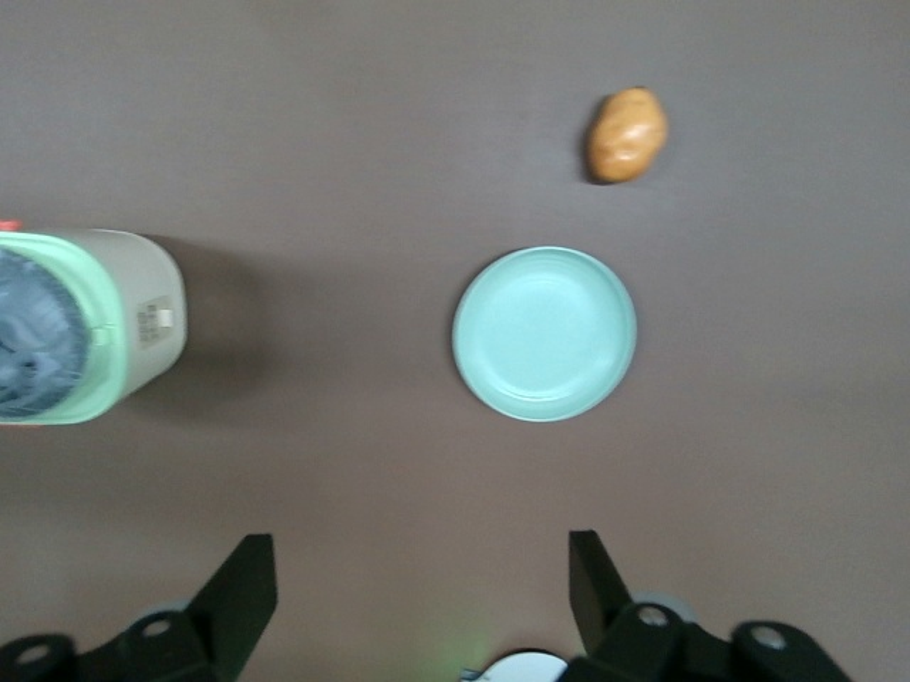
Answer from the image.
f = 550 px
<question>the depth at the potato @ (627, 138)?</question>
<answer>The estimated depth of the potato @ (627, 138) from the camera is 531 mm.</answer>
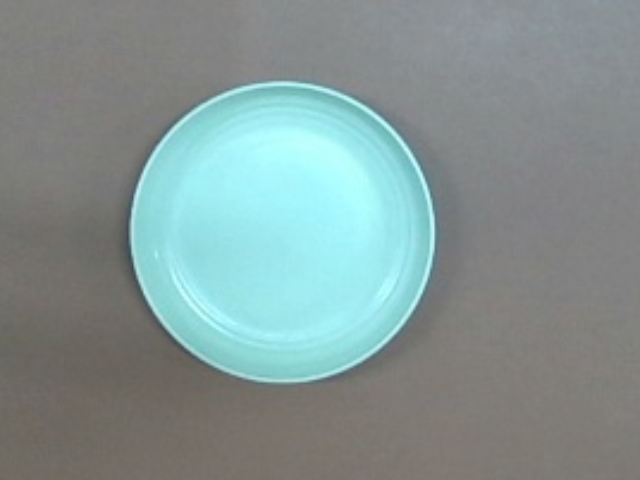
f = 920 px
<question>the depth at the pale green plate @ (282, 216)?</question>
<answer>The estimated depth of the pale green plate @ (282, 216) from the camera is 610 mm.</answer>
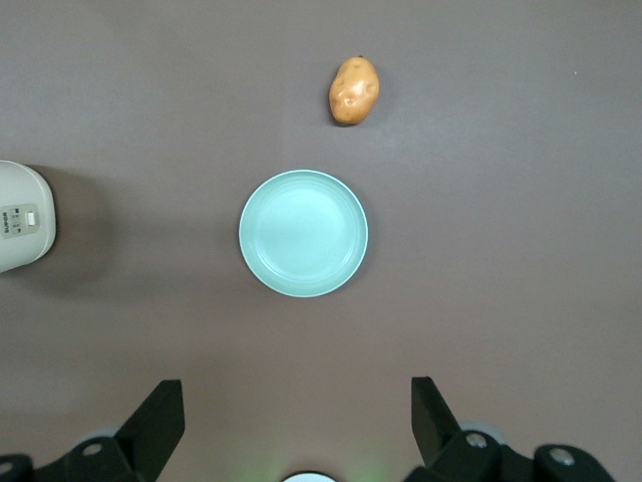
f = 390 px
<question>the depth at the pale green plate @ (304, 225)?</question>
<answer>The estimated depth of the pale green plate @ (304, 225) from the camera is 605 mm.</answer>
